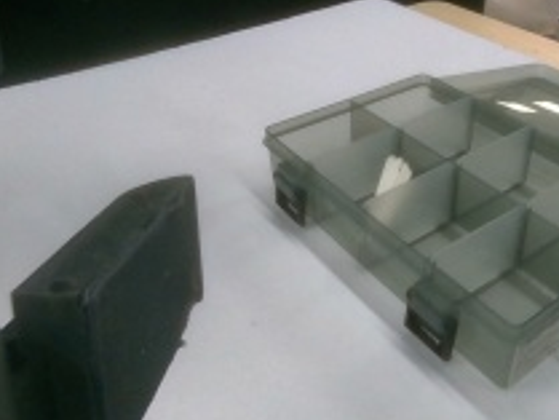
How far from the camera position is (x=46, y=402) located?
68mm

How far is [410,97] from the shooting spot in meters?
0.394

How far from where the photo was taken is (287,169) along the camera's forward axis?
1.076ft

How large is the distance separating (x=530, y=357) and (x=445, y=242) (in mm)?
92

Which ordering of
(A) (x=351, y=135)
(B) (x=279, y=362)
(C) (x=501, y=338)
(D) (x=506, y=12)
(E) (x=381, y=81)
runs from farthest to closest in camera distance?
(D) (x=506, y=12), (E) (x=381, y=81), (A) (x=351, y=135), (B) (x=279, y=362), (C) (x=501, y=338)

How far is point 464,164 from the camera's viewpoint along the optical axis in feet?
1.002

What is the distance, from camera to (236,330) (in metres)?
0.282

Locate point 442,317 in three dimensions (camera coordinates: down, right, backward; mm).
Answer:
(44, 68, -238)

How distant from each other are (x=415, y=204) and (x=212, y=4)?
90.2 centimetres

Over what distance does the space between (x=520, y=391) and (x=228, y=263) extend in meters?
0.159

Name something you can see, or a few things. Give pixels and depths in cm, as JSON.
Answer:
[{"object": "box", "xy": [493, 201], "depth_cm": 28.6}]

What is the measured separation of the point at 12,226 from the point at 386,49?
34.5 centimetres

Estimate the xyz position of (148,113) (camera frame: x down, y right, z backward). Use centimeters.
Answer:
(-7.5, -9.9, -46.4)

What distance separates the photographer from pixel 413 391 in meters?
0.244

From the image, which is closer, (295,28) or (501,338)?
(501,338)

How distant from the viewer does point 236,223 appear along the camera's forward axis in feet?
1.133

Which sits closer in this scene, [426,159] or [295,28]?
[426,159]

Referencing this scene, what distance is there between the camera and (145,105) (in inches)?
18.70
